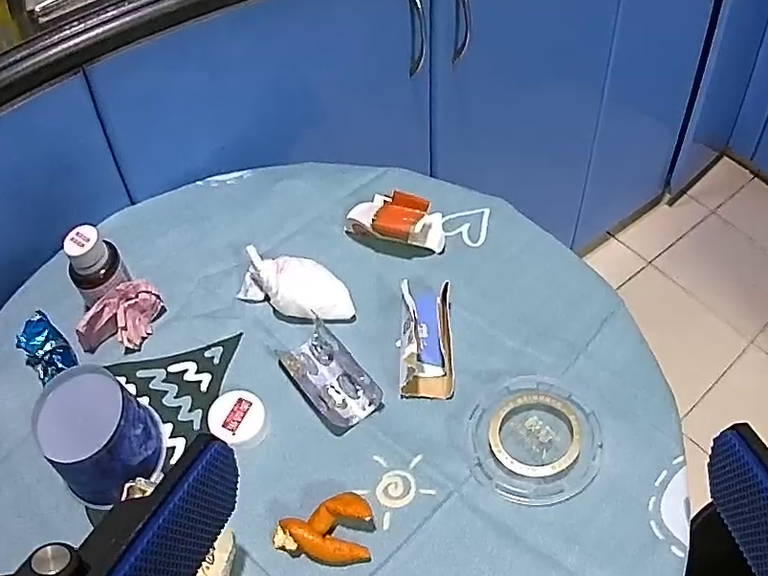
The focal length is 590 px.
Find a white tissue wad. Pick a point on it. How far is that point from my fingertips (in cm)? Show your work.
Where the fingertips would meet: at (475, 429), depth ≈ 12.9 cm
White tissue wad: at (298, 287), depth ≈ 39.9 cm
Forward = object depth - fingertip depth = 39.9 - 12.9 = 27.0 cm
Right of the fingertips ≈ -12.1 cm
Down from the fingertips ≈ -2.2 cm
Distance = sqrt(forward^2 + right^2 + down^2) = sqrt(27.0^2 + (-12.1)^2 + (-2.2)^2) = 29.7 cm
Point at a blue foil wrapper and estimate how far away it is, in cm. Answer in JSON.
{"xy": [43, 343], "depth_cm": 34.7}
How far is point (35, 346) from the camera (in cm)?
34.5
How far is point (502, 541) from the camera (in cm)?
30.8
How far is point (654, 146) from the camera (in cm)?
124.1
